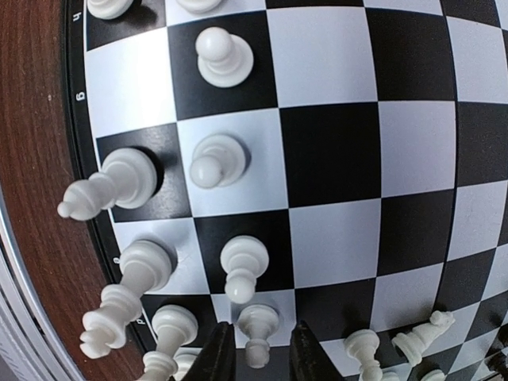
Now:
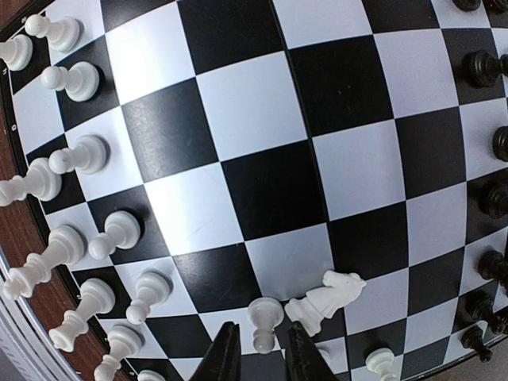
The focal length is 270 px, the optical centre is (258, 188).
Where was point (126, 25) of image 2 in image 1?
[299, 10]
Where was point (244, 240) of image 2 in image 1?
[377, 275]
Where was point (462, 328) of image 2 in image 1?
[492, 353]
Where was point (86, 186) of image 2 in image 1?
[198, 199]
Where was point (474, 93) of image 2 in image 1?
out of view
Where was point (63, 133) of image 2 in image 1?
[174, 122]
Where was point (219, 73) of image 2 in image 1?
[401, 106]
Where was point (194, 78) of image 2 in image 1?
[376, 104]
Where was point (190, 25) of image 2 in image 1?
[378, 41]
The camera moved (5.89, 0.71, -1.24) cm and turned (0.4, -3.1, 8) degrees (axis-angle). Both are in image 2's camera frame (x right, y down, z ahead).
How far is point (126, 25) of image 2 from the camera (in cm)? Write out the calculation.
In image 1: (299, 10)
Lens distortion: too large to triangulate
Depth by eye ≈ 8.1 cm
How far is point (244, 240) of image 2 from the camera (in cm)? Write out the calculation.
In image 1: (377, 275)
Lens distortion: too large to triangulate
Depth by eye ≈ 10.1 cm
